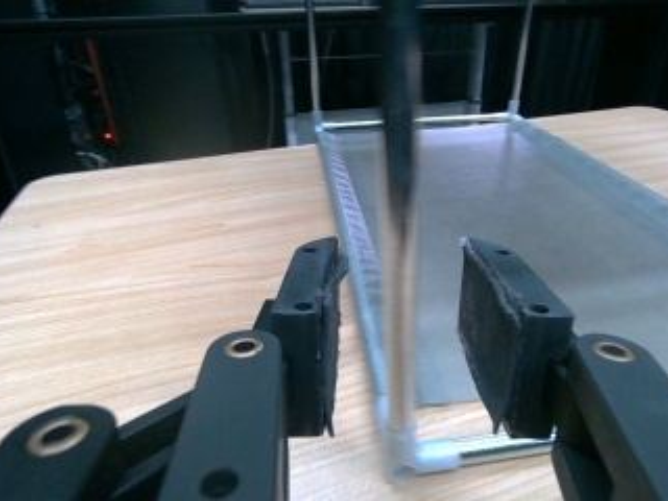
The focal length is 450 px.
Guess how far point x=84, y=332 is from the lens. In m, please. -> 0.255 m
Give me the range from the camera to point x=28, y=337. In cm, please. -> 25.5 cm
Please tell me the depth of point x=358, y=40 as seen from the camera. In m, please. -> 1.718 m
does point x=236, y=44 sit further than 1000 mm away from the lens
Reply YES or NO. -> YES
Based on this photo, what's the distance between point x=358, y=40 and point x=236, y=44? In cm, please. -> 45.2 cm
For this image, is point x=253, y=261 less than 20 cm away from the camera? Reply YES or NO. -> NO
